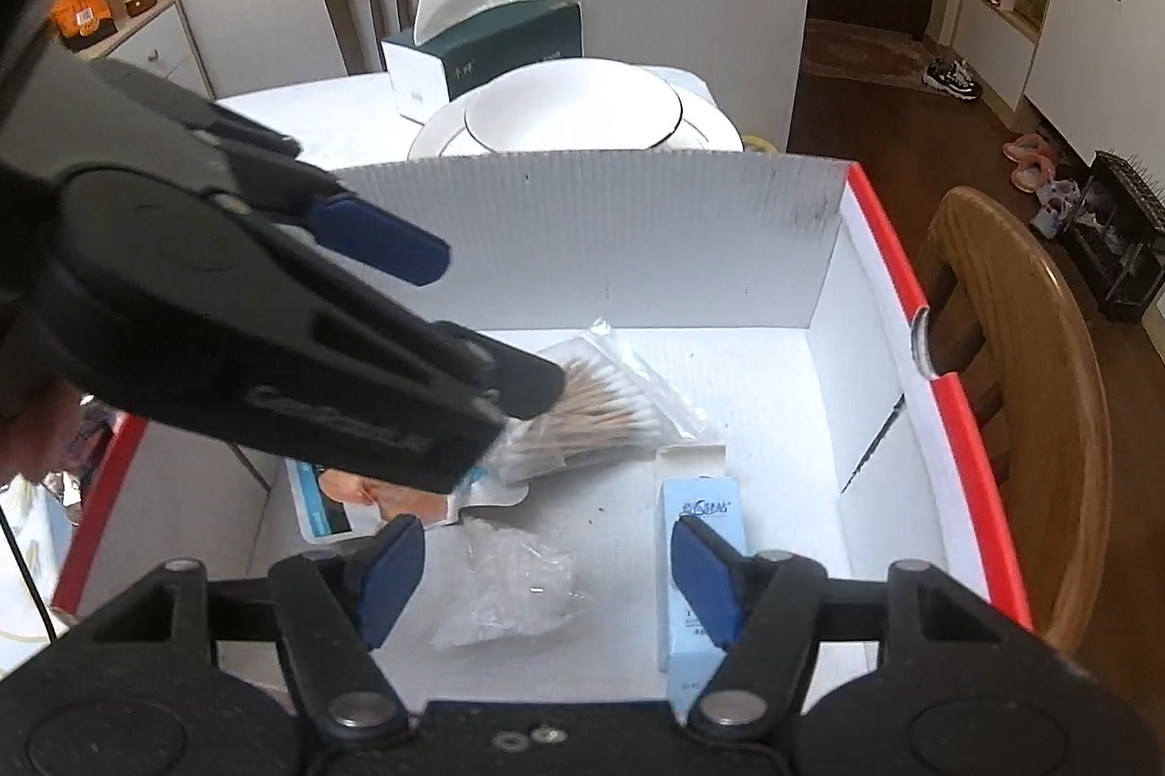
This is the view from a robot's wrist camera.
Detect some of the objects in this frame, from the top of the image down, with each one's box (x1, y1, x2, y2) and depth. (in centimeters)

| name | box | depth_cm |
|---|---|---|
| white plate | [465, 58, 682, 153] | 34.3 |
| white plate | [408, 87, 743, 159] | 36.9 |
| pink slipper | [1002, 133, 1055, 163] | 163.6 |
| pink slipper | [1011, 152, 1055, 194] | 157.2 |
| white cardboard box | [64, 153, 1027, 709] | 30.0 |
| wooden chair | [916, 187, 1112, 651] | 24.7 |
| clear plastic bag | [485, 320, 715, 485] | 27.3 |
| light blue box | [658, 477, 747, 722] | 19.7 |
| clear plastic bag | [432, 520, 585, 650] | 22.9 |

